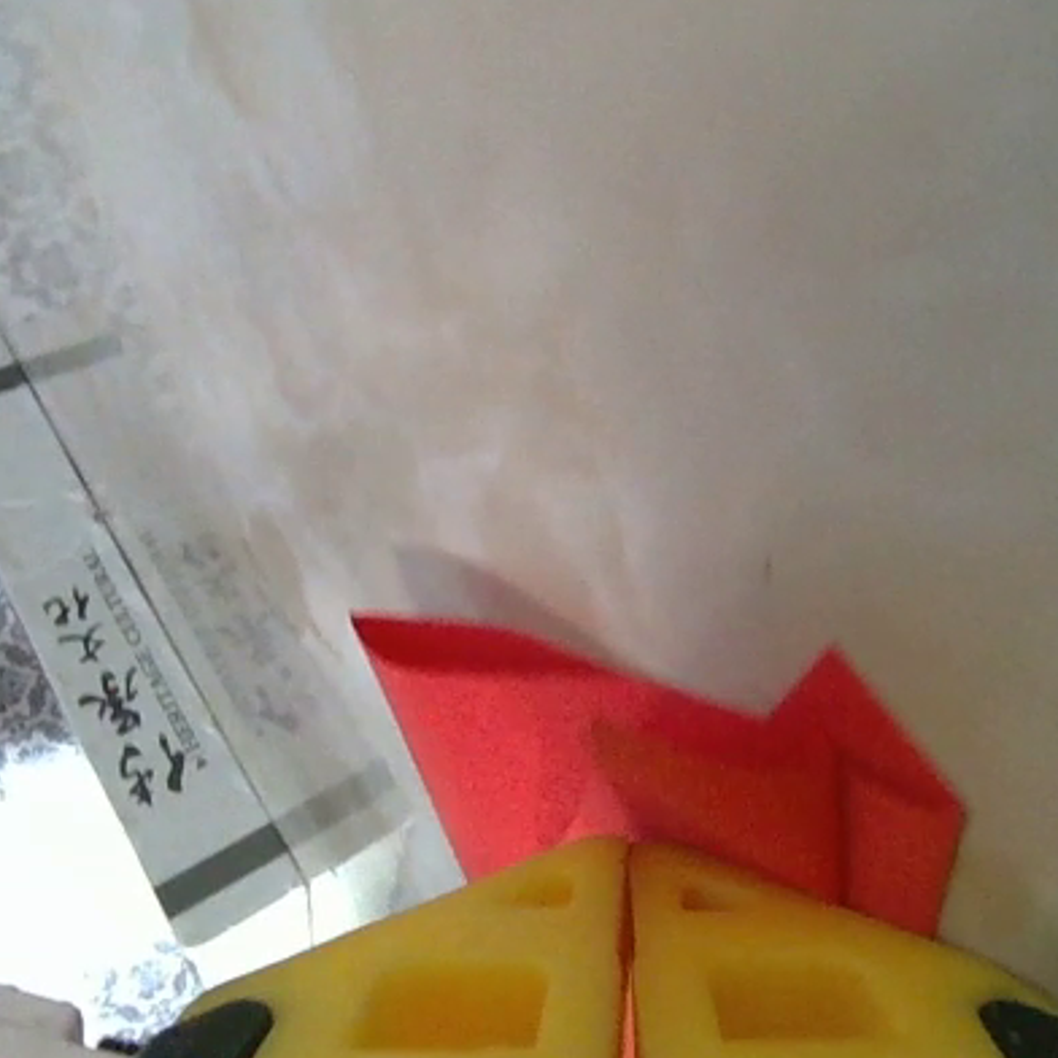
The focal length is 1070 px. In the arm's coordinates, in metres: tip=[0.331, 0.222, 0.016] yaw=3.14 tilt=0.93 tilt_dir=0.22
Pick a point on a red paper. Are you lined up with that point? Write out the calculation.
Red paper: pixel (541, 748)
Where the gripper would land if lowered vertically: (697, 852)
Error right in the picture ≈ -0.016 m
Error up in the picture ≈ 0.005 m
Picture right, in the arm's axes = (cos(yaw), sin(yaw)) = (cos(3.14), sin(3.14)) = (-1.000, 0.002)
Picture up, in the arm's axes = (-sin(yaw), cos(yaw)) = (-0.002, -1.000)
Move = error right × picture right + error up × picture up = -0.016 × (-1.000, 0.002) + 0.005 × (-0.002, -1.000) = (0.016, -0.005) m
Goal = tip + move = (0.331, 0.222) + (0.016, -0.005) = (0.347, 0.217) m
Length of the move = √(0.016² + (-0.005)²) = 0.017 m
Lined up (within 0.02 m)? 0.017 < 0.02, so yes
